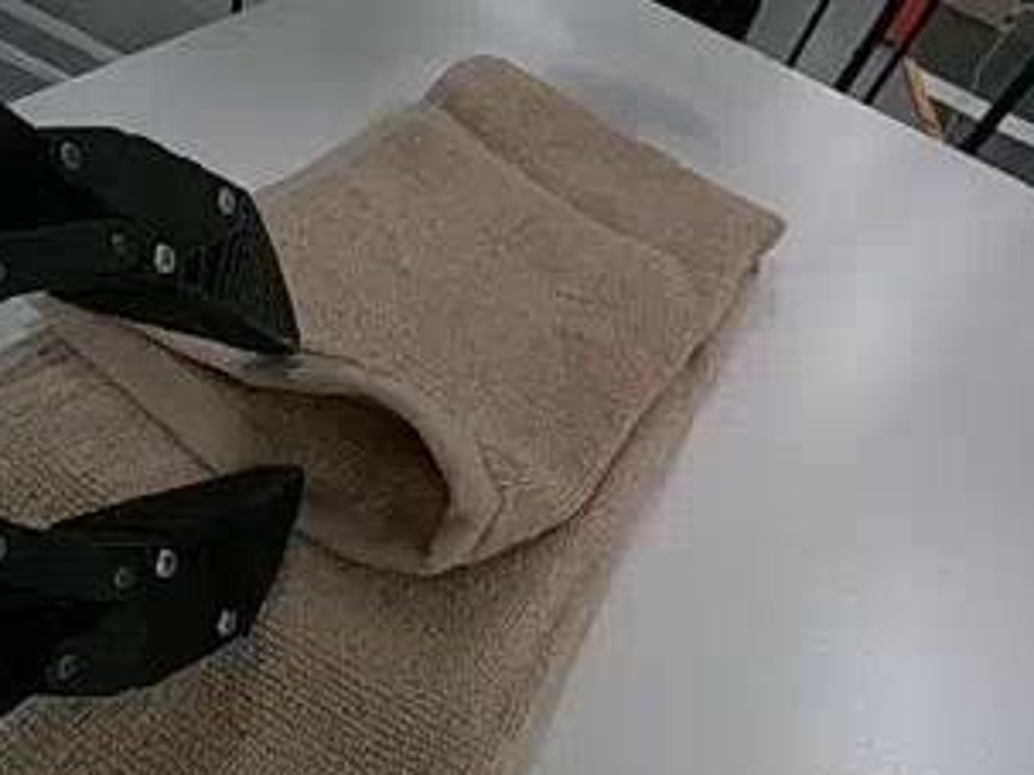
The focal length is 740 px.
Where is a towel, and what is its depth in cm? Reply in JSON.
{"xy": [370, 711], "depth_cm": 16.4}
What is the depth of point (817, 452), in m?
0.298
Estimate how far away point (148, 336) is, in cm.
20.8
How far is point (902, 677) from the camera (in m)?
0.234
